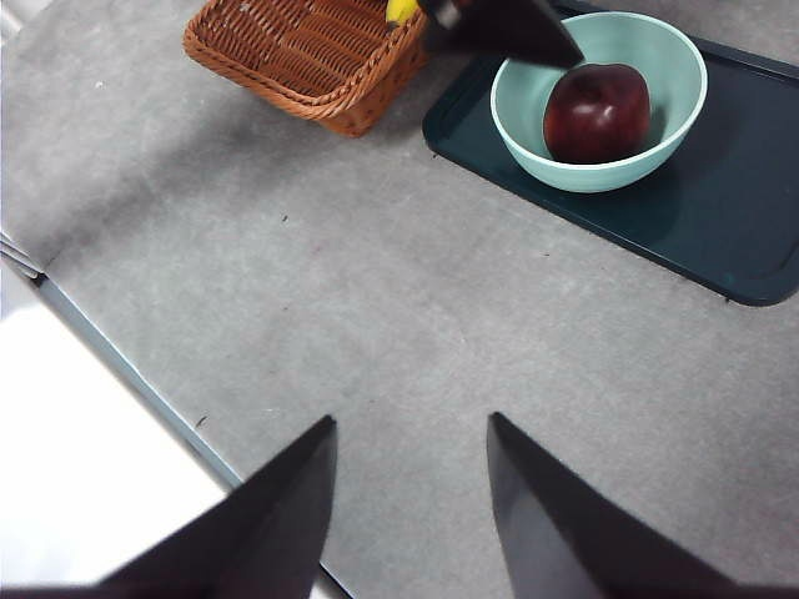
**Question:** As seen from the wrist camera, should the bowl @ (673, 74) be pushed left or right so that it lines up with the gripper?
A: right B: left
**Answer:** B

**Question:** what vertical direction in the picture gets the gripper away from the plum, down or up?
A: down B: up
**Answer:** A

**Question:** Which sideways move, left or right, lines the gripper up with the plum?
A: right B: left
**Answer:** A

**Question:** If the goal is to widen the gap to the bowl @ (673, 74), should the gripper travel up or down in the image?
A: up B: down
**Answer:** B

